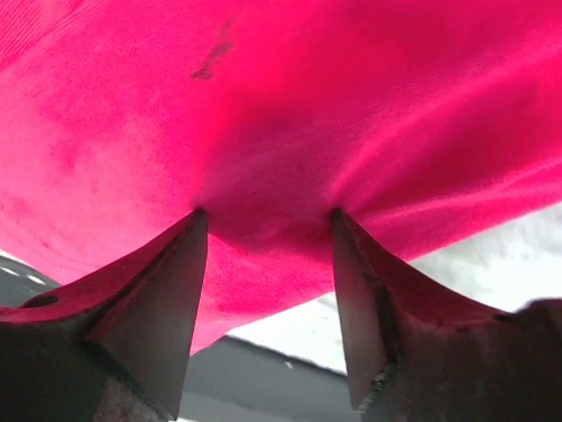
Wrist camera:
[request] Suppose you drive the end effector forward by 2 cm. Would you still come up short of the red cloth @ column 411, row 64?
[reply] No.
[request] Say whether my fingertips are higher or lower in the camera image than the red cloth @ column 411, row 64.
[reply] Lower.
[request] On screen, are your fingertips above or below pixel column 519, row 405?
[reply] Above.
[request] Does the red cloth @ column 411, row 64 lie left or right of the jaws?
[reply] Right.
